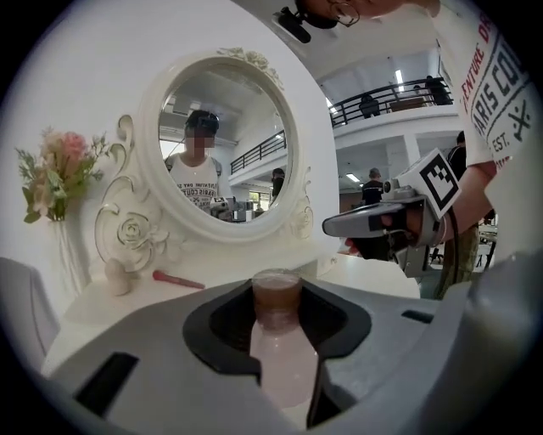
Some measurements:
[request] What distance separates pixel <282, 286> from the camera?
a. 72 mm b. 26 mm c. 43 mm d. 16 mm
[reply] a.
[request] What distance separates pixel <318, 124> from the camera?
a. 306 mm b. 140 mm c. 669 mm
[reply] c.
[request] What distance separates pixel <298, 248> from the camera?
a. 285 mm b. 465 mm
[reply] b.
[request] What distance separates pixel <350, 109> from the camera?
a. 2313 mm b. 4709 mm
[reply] a.
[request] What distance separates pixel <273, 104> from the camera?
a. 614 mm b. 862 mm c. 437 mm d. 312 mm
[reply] c.
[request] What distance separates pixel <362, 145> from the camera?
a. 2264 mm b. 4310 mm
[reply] a.
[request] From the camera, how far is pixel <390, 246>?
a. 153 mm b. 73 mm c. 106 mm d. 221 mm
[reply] a.
